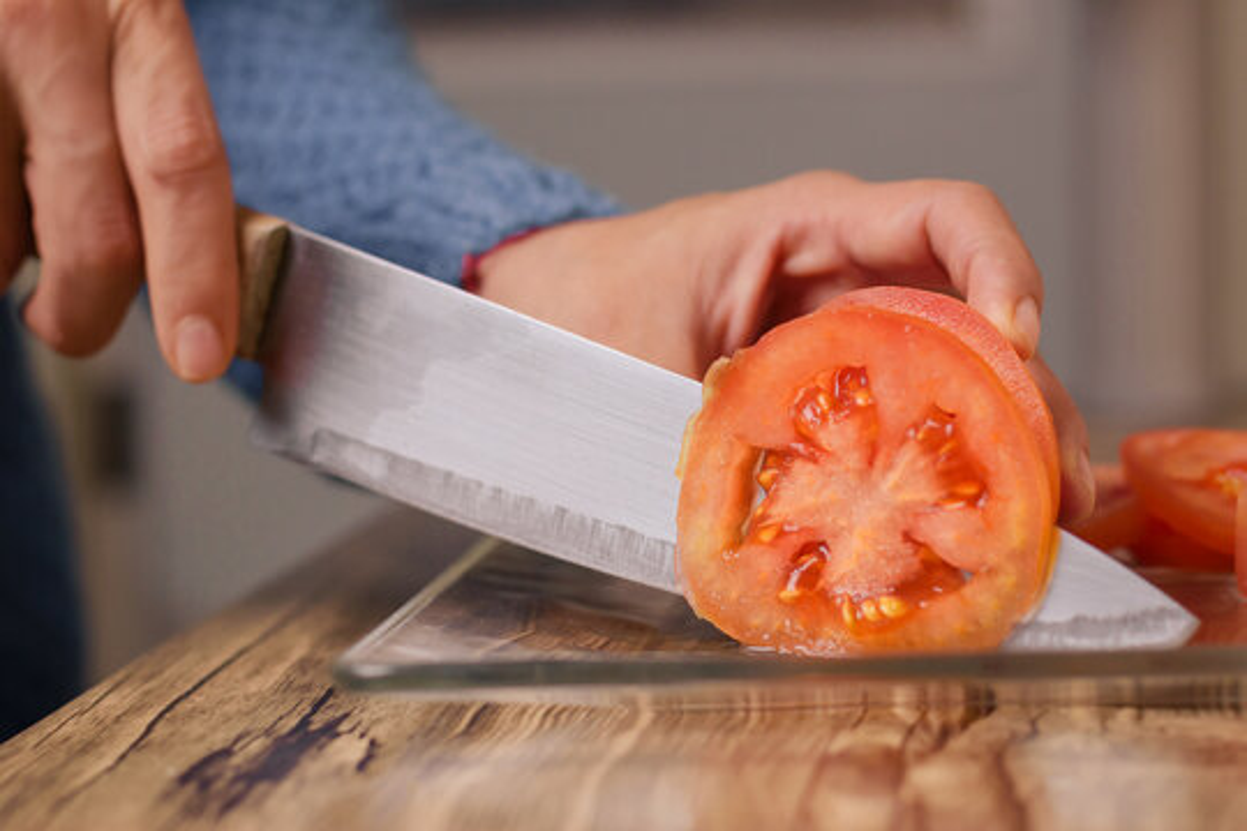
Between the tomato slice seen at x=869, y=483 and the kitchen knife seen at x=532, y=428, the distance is 7.4 centimeters.
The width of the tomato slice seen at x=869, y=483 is 6.8 centimeters.
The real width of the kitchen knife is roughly 4.1 centimeters.
